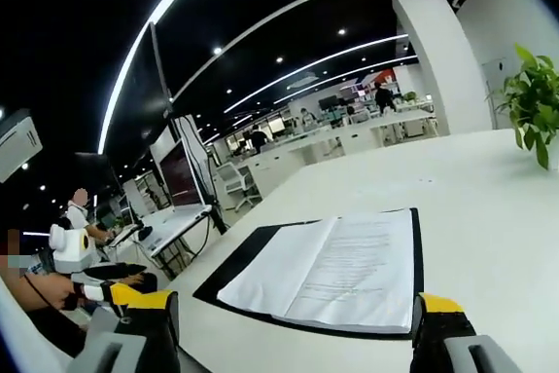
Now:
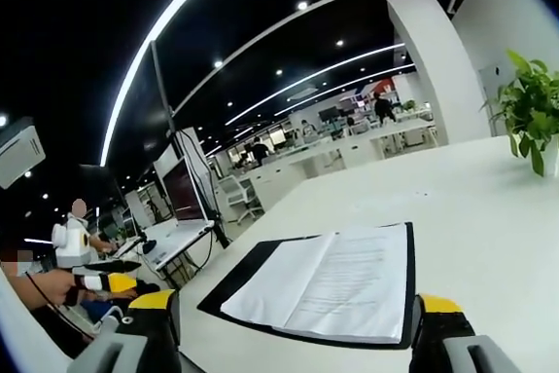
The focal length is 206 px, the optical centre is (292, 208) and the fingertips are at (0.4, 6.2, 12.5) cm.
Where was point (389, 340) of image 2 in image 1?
[399, 329]
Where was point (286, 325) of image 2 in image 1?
[287, 314]
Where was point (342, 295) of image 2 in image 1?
[347, 281]
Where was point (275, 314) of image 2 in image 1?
[275, 301]
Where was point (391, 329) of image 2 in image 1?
[401, 318]
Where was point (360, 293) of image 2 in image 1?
[365, 280]
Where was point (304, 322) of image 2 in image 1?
[307, 311]
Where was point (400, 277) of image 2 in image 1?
[407, 263]
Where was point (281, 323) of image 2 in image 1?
[282, 312]
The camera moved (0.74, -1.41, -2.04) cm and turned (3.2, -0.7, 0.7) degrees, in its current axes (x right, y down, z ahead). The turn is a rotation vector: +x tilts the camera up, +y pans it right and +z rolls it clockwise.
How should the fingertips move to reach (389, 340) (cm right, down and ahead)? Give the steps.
Same point in image 1: (399, 329)
Lens distortion: large, but it has little effect on this depth
Corrected for the turn = (399, 329) rotated by (-3.2, 0.7, -0.7) degrees = (408, 344)
Disparity in x = 408 - 389 = 19 px
Pixels from centre = 408 - 292 = 116 px
Depth = (focal length * move right - pixels from centre * move ahead) / disparity = (206 * 0.74 - 116 * (-2.04)) / 19 = (152.44 - (-236.64)) / 19 = 389.08 / 19 = 20.5 cm
Right of the camera ~ 12.6 cm
Down from the camera ~ 17.2 cm
From the fingertips = (right, down, depth) - fingertips = (12.6, 17.2, 20.5) - (0.4, 6.2, 12.5) = (12.2, 11.0, 8.0) cm
Between the fingers? no
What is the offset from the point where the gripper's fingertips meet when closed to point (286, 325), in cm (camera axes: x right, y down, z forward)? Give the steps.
Same point in image 1: (287, 314)
Lens distortion: too large to triangulate
Depth by eye ~ 29.9 cm
Right of the camera ~ -1.0 cm
Down from the camera ~ 19.4 cm
From the fingertips = (right, down, depth) - fingertips = (-1.0, 19.4, 29.9) - (0.4, 6.2, 12.5) = (-1.4, 13.2, 17.4) cm
Between the fingers? no
